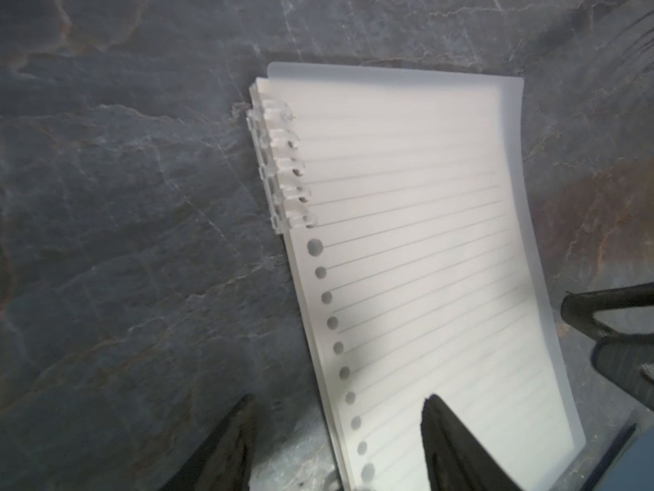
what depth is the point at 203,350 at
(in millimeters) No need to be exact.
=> Its depth is about 95 millimetres.
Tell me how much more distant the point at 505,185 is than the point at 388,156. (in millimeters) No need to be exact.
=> 33 millimetres.
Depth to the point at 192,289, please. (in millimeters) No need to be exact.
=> Somewhere near 95 millimetres.
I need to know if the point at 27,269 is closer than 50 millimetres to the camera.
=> no
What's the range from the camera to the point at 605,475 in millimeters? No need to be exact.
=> Estimated at 173 millimetres.
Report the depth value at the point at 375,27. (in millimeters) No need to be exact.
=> I'd say 136 millimetres.
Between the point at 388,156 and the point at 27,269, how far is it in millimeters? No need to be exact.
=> Roughly 131 millimetres in a straight line.
